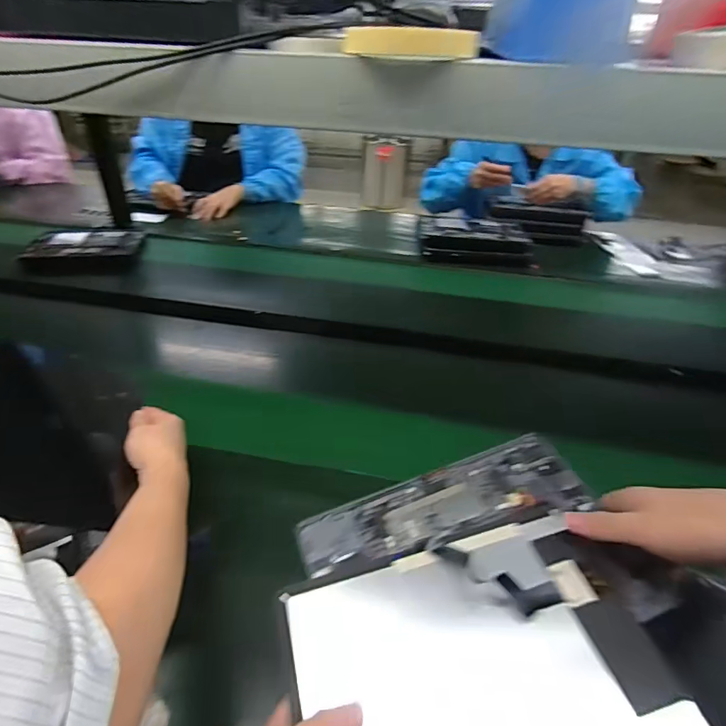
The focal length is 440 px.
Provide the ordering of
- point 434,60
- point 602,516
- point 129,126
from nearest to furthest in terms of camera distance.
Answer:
point 434,60 → point 602,516 → point 129,126

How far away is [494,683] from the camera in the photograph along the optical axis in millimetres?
359

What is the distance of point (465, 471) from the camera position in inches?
17.70

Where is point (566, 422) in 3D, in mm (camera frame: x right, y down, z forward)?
(378, 108, 878)

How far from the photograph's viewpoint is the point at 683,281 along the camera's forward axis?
3.732 ft

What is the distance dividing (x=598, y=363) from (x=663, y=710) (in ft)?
2.040

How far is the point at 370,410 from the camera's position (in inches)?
27.28

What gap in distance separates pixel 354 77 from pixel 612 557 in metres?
0.427

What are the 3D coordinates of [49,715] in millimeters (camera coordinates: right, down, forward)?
(-116, 130, 166)

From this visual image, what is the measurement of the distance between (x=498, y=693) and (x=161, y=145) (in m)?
1.567

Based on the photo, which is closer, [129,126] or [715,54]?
[715,54]

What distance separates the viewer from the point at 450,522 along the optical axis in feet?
1.343

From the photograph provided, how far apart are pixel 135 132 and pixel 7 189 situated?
49.8cm

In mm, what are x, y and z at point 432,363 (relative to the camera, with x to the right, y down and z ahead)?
(106, -1, 701)

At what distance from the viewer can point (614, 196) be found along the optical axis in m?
1.214

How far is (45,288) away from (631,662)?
1.307 m

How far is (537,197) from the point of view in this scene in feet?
4.019

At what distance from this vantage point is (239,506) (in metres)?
0.605

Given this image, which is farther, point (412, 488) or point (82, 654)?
point (412, 488)

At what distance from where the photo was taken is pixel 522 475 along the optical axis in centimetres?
44.0

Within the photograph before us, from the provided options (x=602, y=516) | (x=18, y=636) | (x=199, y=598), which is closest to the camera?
(x=18, y=636)

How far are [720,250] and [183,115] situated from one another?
154.7cm

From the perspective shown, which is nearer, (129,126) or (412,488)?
(412,488)
